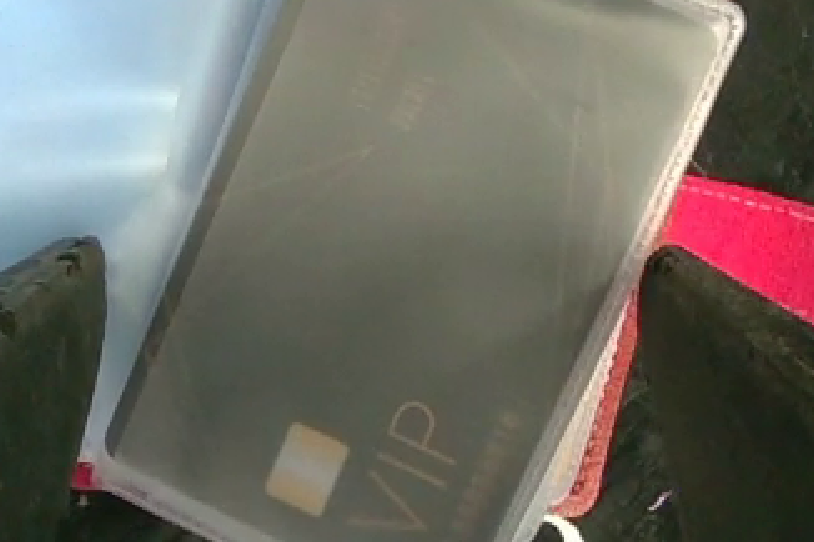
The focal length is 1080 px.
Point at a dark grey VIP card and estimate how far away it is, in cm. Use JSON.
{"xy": [478, 78], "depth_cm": 14.2}
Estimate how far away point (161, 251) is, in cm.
14.7
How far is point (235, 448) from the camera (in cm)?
14.8
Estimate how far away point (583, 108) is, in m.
0.14
